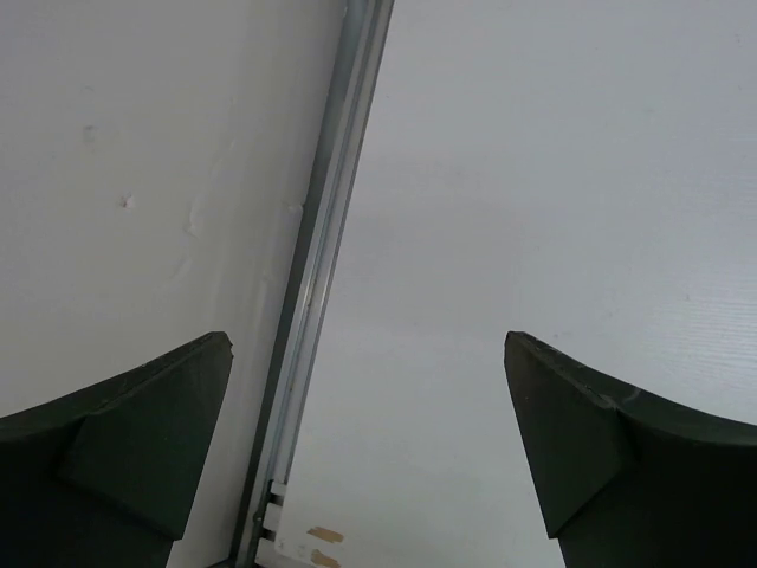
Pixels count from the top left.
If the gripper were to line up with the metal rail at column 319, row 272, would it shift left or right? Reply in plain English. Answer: Going by the photo, left.
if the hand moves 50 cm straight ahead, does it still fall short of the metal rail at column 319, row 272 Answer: no
